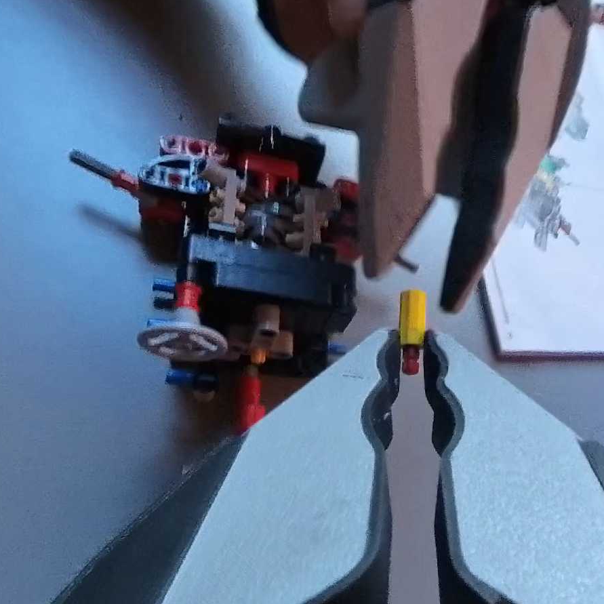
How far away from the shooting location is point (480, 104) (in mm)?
179

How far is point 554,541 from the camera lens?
6.6 centimetres

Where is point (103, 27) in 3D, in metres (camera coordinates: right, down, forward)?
(-0.078, -0.111, 0.276)

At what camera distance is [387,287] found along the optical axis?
24.7 cm

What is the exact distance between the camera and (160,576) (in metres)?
0.071

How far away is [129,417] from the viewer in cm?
19.6

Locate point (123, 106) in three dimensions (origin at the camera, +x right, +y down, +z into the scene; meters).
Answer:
(-0.067, -0.075, 0.258)

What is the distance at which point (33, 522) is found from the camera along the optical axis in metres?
0.176

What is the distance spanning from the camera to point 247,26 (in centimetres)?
30.0

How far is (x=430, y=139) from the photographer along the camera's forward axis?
0.471ft

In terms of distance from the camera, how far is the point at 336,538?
7.3 cm
